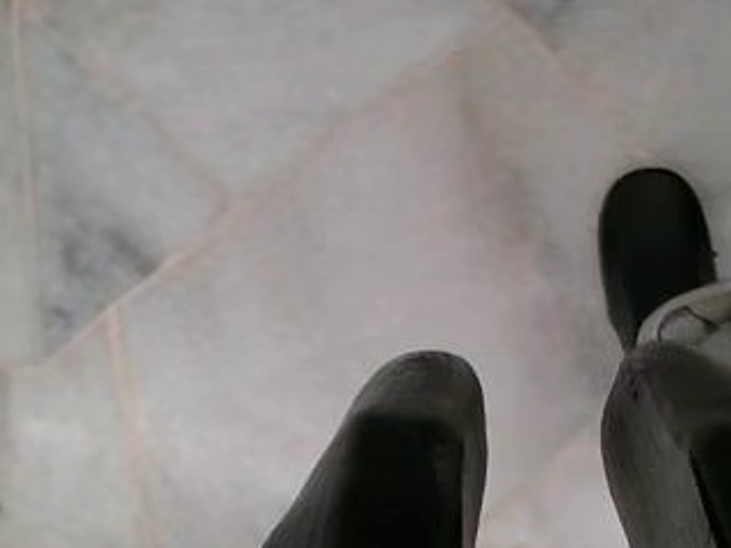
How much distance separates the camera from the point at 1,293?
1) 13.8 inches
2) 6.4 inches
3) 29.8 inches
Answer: 3
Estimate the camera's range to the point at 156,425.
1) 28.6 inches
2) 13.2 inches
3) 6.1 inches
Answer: 1
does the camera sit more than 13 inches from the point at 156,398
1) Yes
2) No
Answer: 1
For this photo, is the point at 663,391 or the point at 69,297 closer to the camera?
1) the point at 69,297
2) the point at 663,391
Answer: 2
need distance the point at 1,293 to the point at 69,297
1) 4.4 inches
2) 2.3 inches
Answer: 2
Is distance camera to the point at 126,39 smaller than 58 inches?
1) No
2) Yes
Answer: 2
